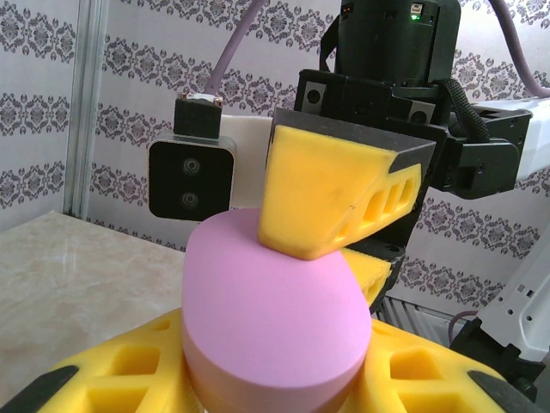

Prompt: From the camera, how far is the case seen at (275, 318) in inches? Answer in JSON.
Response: {"estimate_in": 2.6}

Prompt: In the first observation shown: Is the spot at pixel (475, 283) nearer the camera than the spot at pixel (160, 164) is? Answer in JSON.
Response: {"estimate": false}

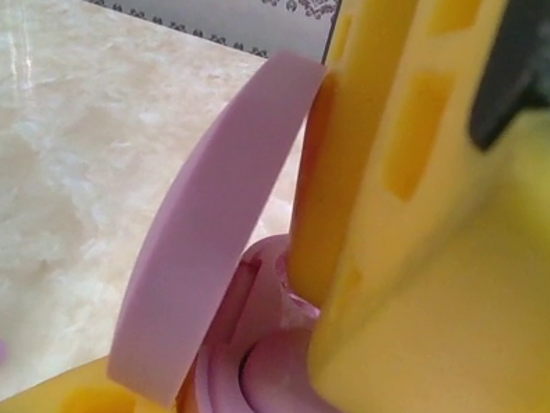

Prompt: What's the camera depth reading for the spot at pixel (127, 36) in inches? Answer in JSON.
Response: {"estimate_in": 24.9}

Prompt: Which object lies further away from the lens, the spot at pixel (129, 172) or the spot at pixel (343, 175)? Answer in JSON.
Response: {"estimate": "spot at pixel (129, 172)"}

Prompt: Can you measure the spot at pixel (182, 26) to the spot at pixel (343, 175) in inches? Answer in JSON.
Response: {"estimate_in": 28.8}

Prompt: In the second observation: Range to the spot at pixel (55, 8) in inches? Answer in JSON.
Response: {"estimate_in": 25.7}

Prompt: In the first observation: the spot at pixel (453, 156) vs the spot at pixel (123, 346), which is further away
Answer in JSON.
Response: {"estimate": "spot at pixel (453, 156)"}

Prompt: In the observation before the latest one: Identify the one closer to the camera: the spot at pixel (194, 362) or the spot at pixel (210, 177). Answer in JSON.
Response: {"estimate": "spot at pixel (194, 362)"}

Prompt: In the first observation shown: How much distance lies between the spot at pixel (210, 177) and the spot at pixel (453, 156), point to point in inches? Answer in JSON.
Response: {"estimate_in": 6.1}

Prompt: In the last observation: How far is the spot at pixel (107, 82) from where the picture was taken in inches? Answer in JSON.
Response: {"estimate_in": 21.9}

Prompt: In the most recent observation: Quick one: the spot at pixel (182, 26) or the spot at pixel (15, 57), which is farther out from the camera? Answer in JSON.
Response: {"estimate": "spot at pixel (182, 26)"}

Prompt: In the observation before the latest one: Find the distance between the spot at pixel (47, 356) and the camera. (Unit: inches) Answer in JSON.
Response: {"estimate_in": 15.3}

